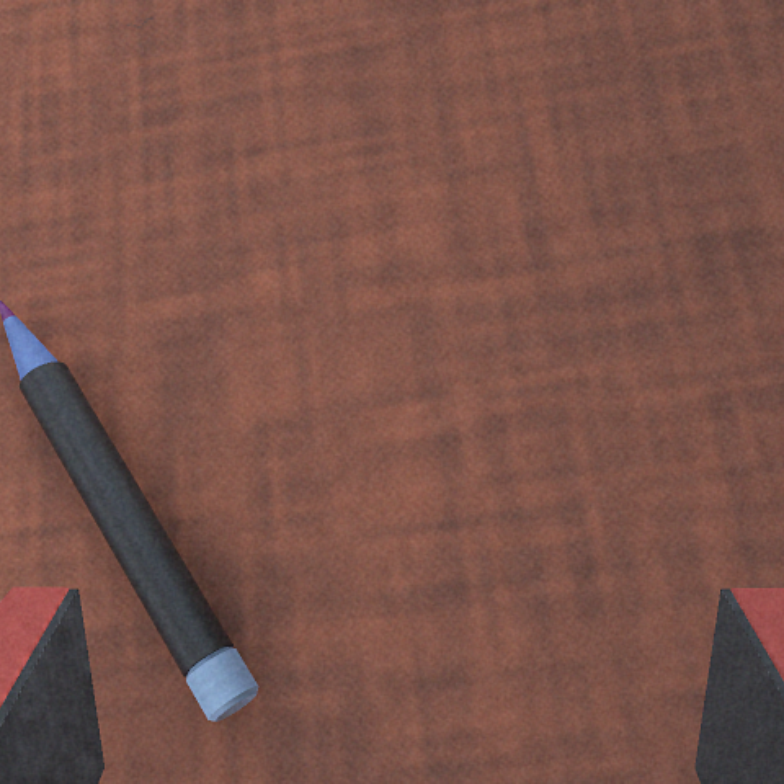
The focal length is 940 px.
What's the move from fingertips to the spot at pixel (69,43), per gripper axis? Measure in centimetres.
8.2 centimetres to the left; 5.7 centimetres up; 17.1 centimetres forward.
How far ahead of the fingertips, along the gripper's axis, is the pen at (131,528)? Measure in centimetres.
Approximately 8.3 centimetres.
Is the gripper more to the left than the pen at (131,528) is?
Nope.
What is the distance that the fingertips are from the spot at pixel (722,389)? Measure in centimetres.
Approximately 11.7 centimetres.
